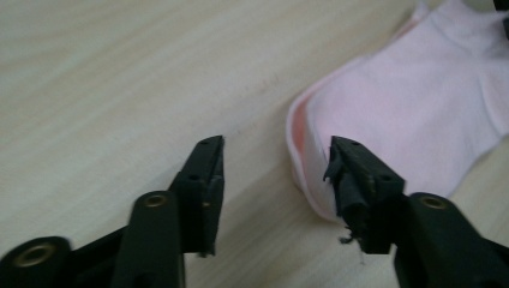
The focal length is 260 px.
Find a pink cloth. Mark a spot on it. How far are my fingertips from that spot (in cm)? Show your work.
Where the fingertips would meet: at (278, 159), depth: about 11.2 cm
Pink cloth: at (414, 100), depth: about 14.7 cm
Ahead = object depth - fingertip depth = 14.7 - 11.2 = 3.5 cm
Right of the fingertips: about 8.1 cm
Down from the fingertips: about -3.1 cm
Distance = sqrt(ahead^2 + right^2 + down^2) = sqrt(3.5^2 + 8.1^2 + (-3.1)^2) = 9.4 cm
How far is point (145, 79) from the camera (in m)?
0.152
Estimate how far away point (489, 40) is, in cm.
17.3
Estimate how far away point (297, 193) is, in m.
0.134
